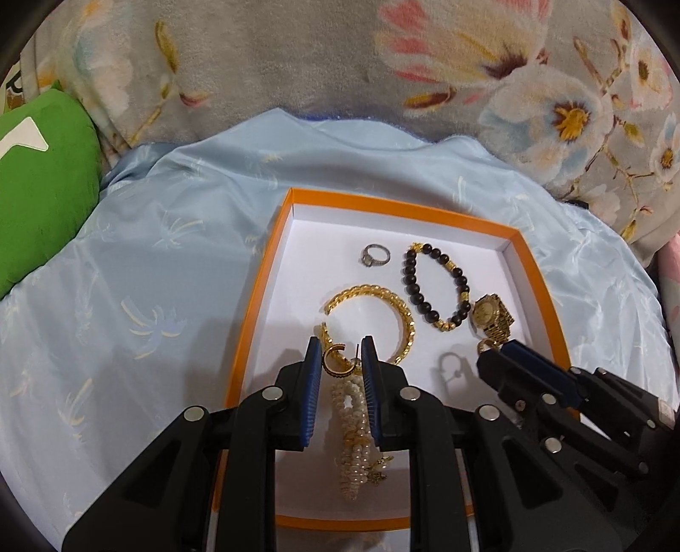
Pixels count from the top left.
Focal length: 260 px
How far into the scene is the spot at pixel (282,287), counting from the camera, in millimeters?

168 millimeters.

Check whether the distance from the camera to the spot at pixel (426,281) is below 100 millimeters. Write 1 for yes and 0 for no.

0

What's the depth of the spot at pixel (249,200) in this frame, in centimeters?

20.8 centimeters.

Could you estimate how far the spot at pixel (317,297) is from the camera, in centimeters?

16.6 centimeters.

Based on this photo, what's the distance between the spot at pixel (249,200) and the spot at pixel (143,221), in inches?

4.0 inches.

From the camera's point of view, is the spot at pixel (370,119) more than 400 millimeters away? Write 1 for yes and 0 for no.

0

